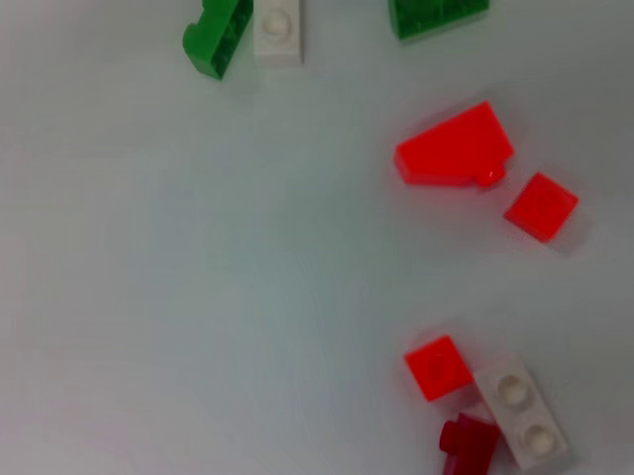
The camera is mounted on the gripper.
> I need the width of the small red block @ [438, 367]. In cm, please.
1.6cm
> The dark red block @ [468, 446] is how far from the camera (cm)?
17.8cm
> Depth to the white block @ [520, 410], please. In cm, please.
18.3cm
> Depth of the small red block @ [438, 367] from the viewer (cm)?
18.7cm
